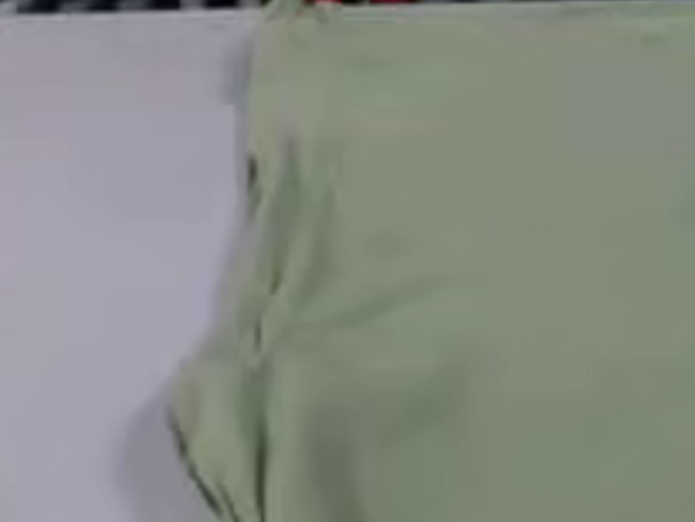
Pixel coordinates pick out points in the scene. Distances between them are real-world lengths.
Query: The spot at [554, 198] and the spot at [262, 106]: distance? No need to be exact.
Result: 13 cm
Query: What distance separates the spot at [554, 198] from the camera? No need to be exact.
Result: 40 cm
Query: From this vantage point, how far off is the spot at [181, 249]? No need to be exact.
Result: 39 cm
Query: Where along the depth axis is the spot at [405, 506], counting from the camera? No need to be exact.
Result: 27 cm
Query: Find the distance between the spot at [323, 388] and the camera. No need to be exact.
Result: 30 cm
